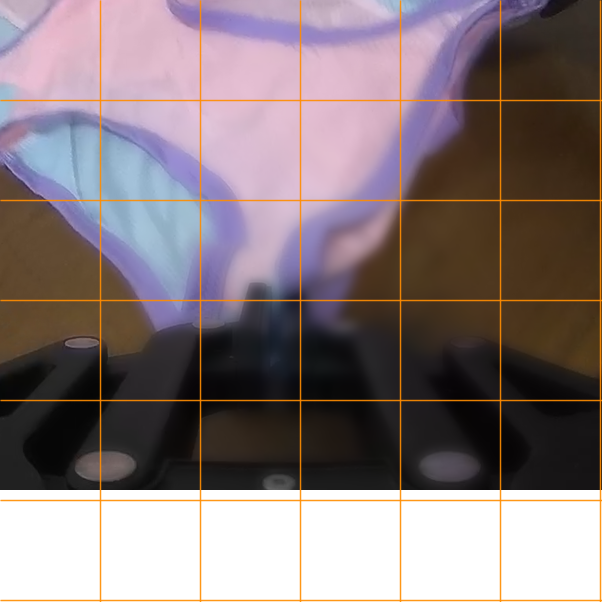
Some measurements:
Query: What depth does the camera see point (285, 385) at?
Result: 0.106 m
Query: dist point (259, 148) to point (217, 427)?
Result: 0.109 m
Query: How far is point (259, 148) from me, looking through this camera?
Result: 0.229 m
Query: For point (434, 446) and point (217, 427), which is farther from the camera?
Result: Point (217, 427)
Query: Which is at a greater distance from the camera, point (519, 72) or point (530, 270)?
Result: Point (519, 72)
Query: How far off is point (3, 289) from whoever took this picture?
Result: 0.242 m
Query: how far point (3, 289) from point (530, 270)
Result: 0.217 m
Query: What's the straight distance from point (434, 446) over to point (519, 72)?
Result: 0.191 m
